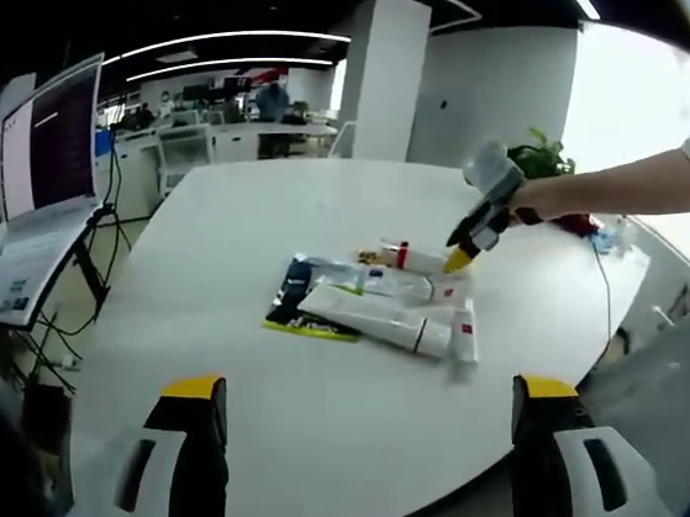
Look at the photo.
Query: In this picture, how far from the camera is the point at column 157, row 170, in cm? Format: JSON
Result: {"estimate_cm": 175.3}
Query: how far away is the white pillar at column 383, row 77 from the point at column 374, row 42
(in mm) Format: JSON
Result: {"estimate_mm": 434}
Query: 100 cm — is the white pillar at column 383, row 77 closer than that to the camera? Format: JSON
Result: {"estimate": false}
